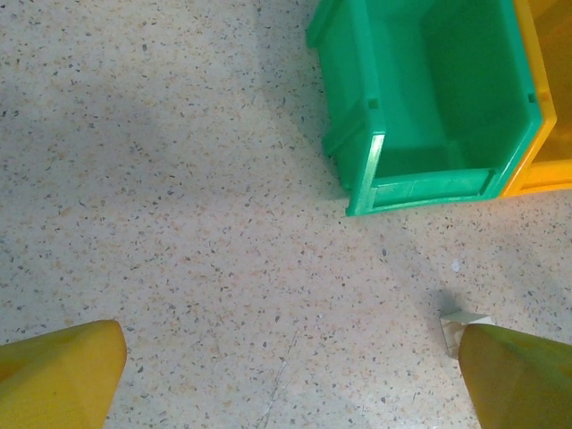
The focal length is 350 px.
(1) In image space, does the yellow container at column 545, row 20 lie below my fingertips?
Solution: No
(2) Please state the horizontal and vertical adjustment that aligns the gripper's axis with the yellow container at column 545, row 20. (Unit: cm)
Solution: Right by 21.9 centimeters, up by 8.7 centimeters
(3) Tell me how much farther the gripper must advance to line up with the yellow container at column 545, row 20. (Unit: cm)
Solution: Roughly 28.0 centimeters
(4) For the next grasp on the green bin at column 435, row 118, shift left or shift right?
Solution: Right
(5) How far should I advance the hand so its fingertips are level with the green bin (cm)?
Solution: Roughly 23.1 centimeters
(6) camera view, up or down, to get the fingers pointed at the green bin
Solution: Up
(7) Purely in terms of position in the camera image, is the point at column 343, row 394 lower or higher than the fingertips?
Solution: Lower
